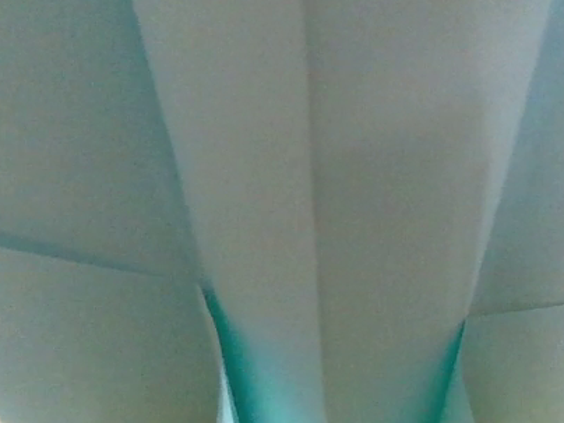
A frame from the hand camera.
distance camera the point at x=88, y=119 0.095m
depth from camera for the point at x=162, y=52 0.093m
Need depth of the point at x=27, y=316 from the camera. 0.093m
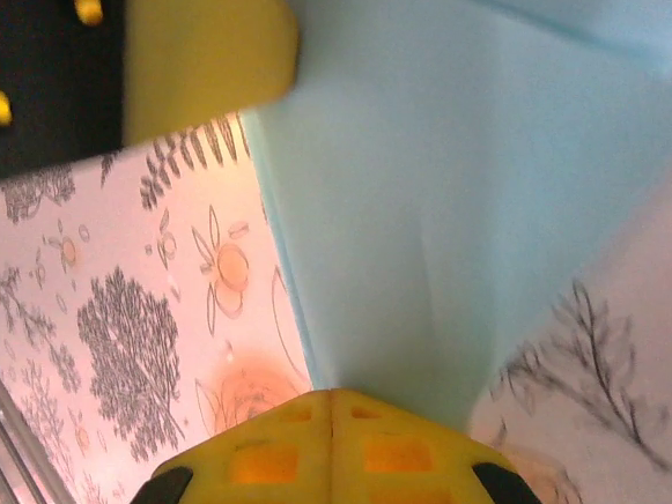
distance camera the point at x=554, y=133 0.065m
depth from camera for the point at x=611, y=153 0.061m
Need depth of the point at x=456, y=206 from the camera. 0.075m
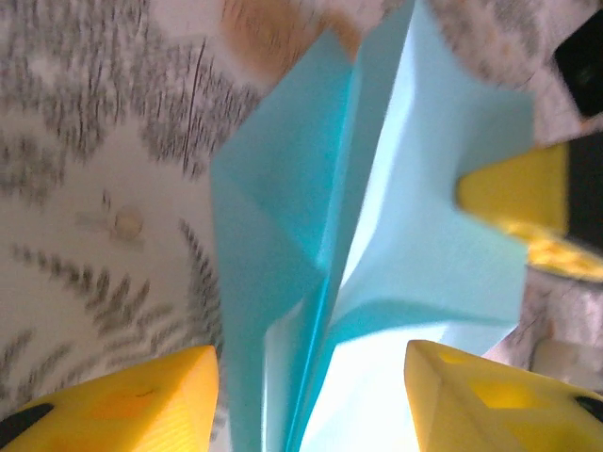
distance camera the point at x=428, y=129 0.137m
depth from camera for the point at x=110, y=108 0.106m
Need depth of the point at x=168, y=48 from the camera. 0.118m
